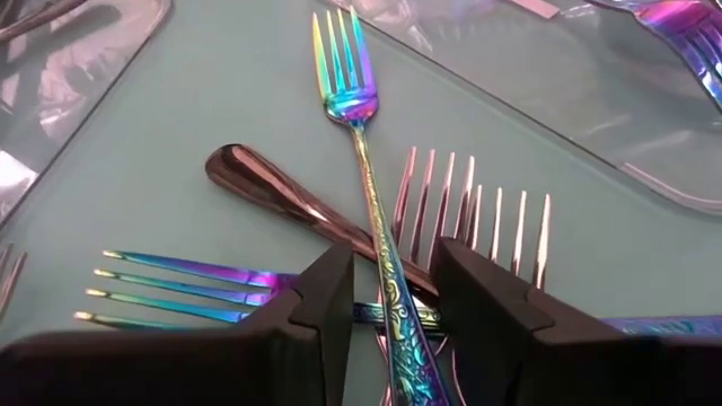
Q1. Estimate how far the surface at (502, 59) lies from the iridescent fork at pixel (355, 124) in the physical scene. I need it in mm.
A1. The distance separating the iridescent fork at pixel (355, 124) and the surface at (502, 59) is roughly 72 millimeters.

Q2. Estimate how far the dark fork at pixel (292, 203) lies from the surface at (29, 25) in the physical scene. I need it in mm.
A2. The distance separating the surface at (29, 25) and the dark fork at pixel (292, 203) is roughly 193 millimeters.

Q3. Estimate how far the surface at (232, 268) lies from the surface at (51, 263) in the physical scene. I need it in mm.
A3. The distance separating the surface at (51, 263) and the surface at (232, 268) is roughly 70 millimeters.

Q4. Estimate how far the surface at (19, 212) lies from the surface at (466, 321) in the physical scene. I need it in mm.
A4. The distance separating the surface at (466, 321) and the surface at (19, 212) is roughly 171 millimeters.

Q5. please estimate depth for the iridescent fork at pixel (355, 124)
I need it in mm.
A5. From the lens, the iridescent fork at pixel (355, 124) is about 144 millimeters away.

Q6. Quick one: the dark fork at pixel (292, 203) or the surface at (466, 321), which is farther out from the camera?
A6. Checking the surface at (466, 321) against the dark fork at pixel (292, 203), the farther from the camera turns out to be the dark fork at pixel (292, 203).

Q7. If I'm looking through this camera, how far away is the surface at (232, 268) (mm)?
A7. The surface at (232, 268) sits 122 millimeters from the camera.

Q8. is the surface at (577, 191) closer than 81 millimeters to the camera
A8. no

